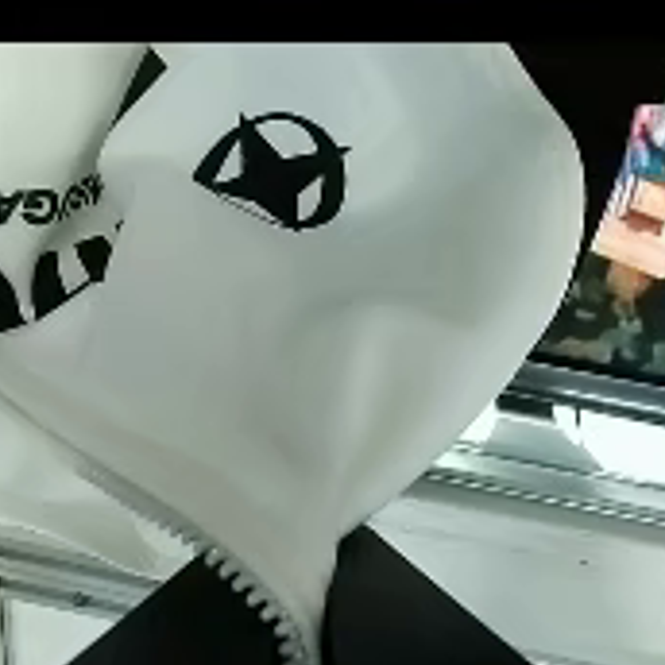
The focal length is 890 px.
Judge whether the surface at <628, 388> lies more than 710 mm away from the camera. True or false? false
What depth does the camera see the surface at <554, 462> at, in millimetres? roughly 361 mm
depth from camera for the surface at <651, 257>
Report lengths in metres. roughly 0.318 m
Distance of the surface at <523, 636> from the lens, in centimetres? roughly 40.2 cm
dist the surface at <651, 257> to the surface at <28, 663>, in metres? roughly 0.373 m
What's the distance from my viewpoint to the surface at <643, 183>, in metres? roughly 0.307 m
